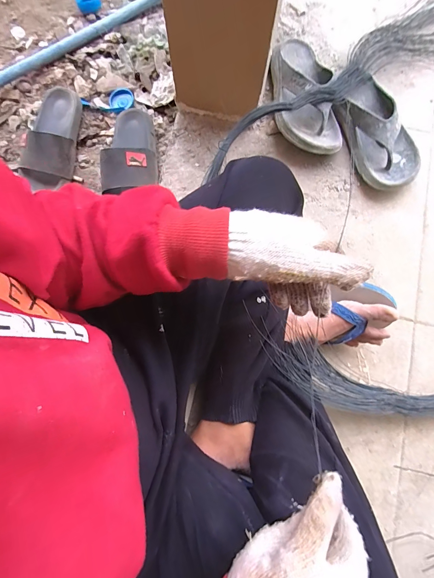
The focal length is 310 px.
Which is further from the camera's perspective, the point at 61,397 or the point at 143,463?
the point at 143,463

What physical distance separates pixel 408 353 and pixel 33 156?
2.702 ft

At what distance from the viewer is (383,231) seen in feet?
1.939

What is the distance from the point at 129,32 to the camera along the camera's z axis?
749mm

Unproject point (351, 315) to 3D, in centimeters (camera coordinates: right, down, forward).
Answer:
(19.9, 3.8, 46.0)

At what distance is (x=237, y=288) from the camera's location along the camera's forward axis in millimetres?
403

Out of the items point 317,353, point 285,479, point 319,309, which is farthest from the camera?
point 317,353

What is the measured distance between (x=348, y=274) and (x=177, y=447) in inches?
10.60

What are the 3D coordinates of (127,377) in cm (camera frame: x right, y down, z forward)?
(-10.4, 10.3, 36.0)

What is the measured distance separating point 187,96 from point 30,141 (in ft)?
1.224

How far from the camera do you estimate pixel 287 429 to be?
0.391m

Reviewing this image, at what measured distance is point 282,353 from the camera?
0.434 meters

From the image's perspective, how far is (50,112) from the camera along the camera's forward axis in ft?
2.212

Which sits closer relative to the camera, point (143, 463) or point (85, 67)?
point (143, 463)

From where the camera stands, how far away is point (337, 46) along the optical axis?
692 mm

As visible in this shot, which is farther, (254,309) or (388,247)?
(388,247)

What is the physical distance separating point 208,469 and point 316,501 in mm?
168

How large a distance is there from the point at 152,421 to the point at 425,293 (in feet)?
1.693

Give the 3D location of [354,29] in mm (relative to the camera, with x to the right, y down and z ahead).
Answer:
(308, -583, 698)

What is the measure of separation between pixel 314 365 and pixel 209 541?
25.4 cm

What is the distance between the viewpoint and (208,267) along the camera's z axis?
0.255 m

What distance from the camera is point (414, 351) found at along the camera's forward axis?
539 mm

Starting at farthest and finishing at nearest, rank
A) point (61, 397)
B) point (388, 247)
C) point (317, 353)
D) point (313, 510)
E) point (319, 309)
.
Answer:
point (388, 247) > point (317, 353) > point (319, 309) > point (313, 510) > point (61, 397)
